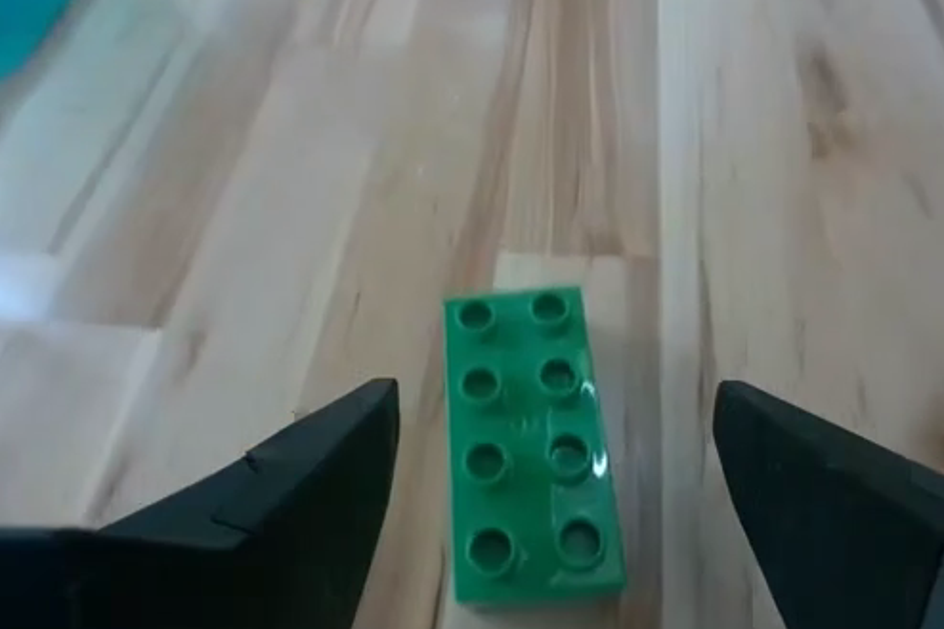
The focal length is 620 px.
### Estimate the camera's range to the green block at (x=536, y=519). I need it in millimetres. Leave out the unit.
114

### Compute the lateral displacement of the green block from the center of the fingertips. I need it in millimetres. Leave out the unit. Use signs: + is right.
-6

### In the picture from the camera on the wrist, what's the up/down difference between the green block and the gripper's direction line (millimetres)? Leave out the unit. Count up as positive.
-21

